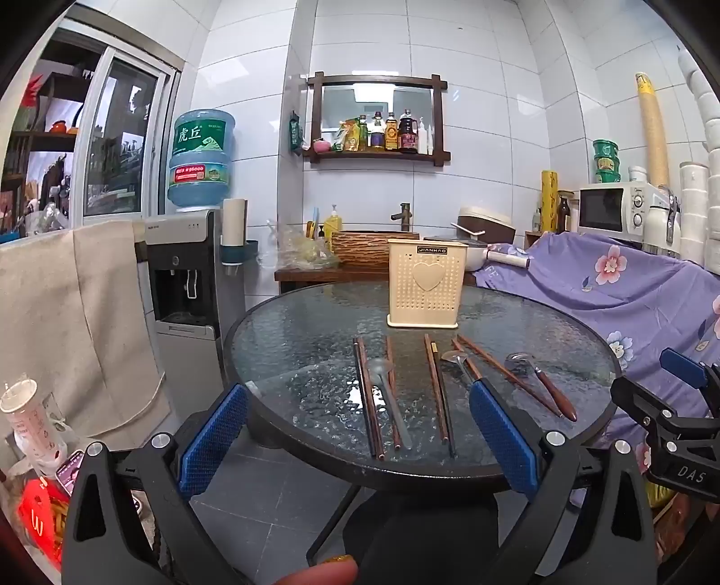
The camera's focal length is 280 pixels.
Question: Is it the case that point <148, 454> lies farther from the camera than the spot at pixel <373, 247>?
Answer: No

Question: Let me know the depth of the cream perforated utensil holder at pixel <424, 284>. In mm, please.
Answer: Roughly 475 millimetres

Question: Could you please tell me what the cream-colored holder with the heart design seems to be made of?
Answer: It seems to be made of plastic.

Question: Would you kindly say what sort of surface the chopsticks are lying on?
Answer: They are lying on a round, dark-rimmed table with a textured glass top.

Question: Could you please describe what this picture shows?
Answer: It shows a tiled kitchen-like room where a round glass table holds chopsticks, spoons and a cream holder, with a water dispenser to the left, a microwave and a purple floral cloth to the right, and black and blue gripper parts in the foreground.

